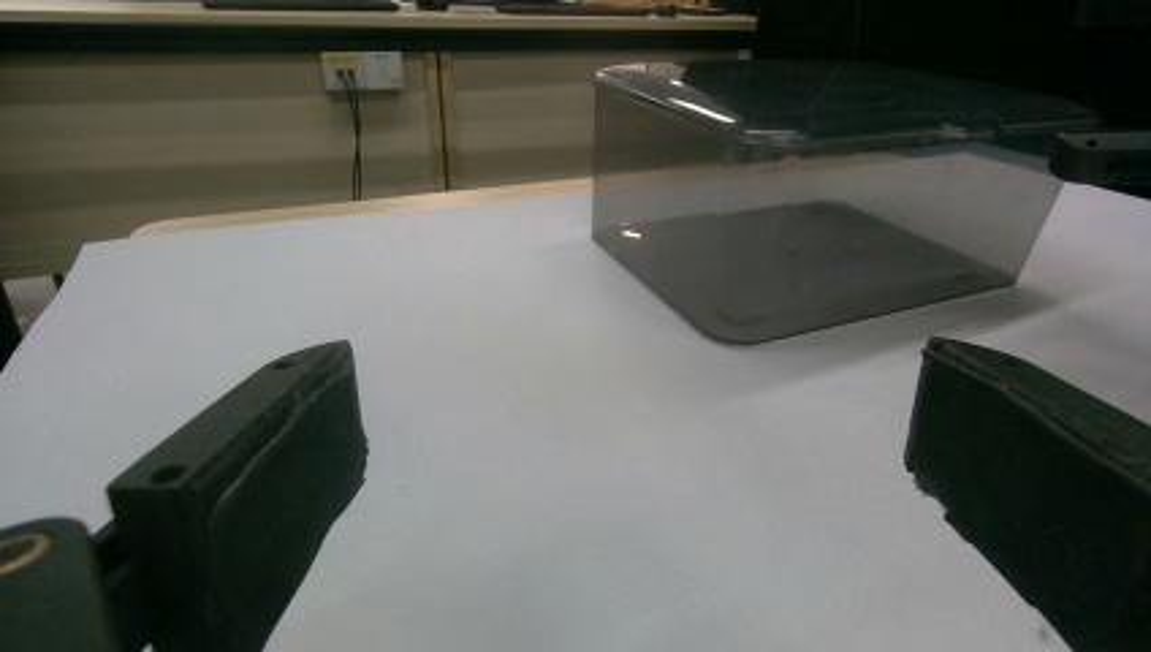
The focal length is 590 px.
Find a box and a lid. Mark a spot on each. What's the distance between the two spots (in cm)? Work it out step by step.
Box: at (826, 191), depth ≈ 25.3 cm
Lid: at (796, 107), depth ≈ 26.7 cm
Offset across the image ≈ 4.2 cm
Depth offset = 26.7 - 25.3 = 1.4 cm
Straight-line distance = √(offset across the image² + depth offset²) = √(4.2² + 1.4²) = 4.4 cm
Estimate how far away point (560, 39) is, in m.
1.394
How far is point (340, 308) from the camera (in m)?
0.302
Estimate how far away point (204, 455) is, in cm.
6.1
